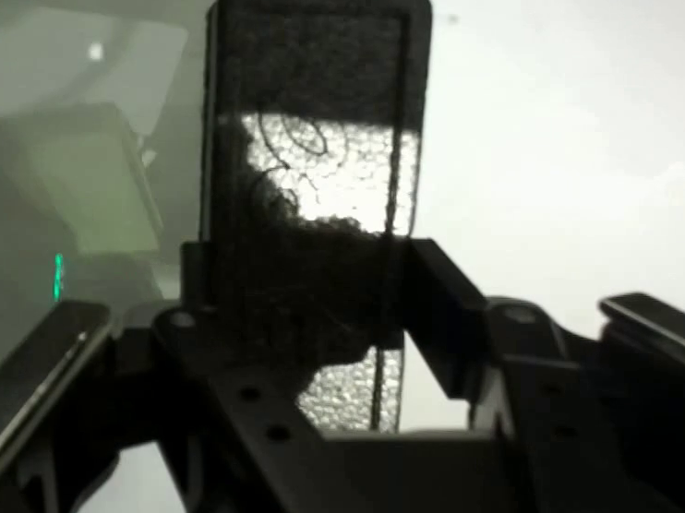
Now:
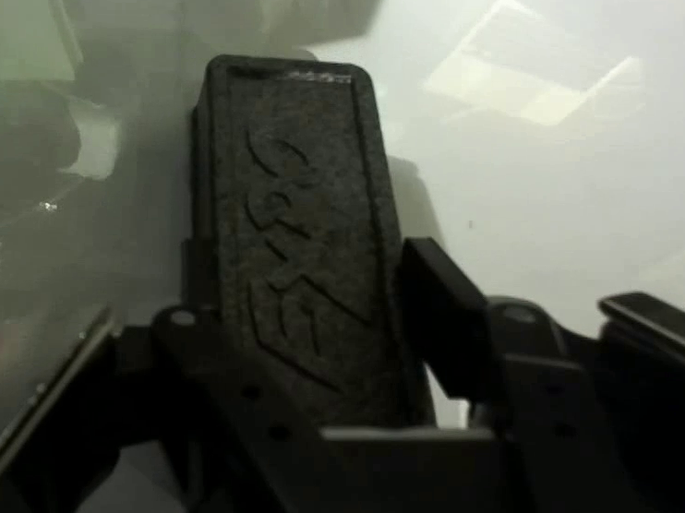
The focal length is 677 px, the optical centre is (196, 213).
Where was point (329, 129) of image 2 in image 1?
moved
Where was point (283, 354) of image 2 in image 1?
moved
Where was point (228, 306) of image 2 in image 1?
moved
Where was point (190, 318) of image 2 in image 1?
on the gripper
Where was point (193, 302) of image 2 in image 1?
on the gripper
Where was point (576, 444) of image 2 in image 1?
on the gripper
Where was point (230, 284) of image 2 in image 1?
moved
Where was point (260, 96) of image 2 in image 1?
moved
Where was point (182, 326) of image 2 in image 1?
on the gripper
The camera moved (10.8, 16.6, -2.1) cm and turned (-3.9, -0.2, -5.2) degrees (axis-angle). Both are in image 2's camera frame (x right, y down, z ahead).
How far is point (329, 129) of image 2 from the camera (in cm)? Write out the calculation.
Match in image 1: it moved, so can't triangulate
Depth by eye: about 18.1 cm
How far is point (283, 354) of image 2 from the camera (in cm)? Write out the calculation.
Match in image 1: it moved, so can't triangulate
Depth by eye: about 14.8 cm
